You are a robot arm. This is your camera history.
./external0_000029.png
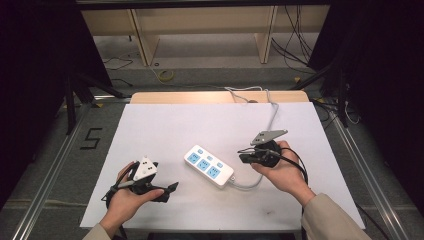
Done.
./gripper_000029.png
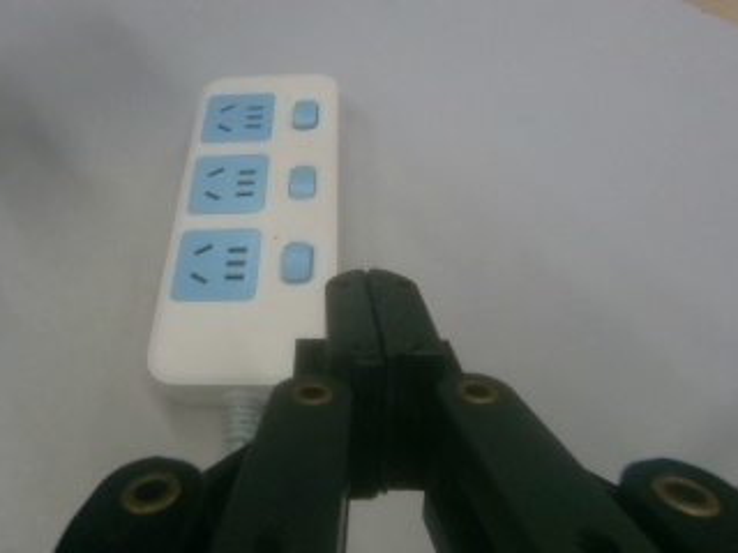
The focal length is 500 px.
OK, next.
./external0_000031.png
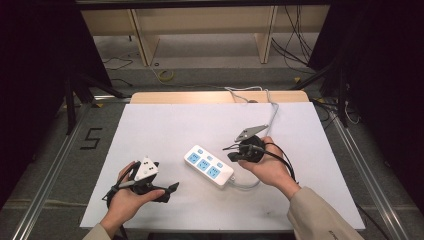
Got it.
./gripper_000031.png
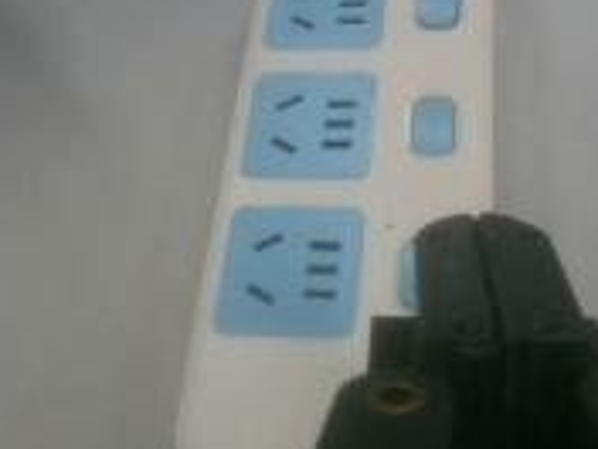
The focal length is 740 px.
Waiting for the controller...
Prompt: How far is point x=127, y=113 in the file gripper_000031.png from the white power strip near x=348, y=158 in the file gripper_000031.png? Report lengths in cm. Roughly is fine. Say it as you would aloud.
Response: nine centimetres

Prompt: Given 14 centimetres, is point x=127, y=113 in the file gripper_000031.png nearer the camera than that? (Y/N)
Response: N

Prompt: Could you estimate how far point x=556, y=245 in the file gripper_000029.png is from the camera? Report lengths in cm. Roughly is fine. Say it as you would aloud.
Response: twenty-four centimetres

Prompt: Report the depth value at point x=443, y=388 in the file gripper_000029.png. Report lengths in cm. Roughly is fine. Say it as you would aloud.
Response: seven centimetres

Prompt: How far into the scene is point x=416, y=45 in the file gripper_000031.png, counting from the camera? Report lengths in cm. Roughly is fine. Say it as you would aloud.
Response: twenty centimetres

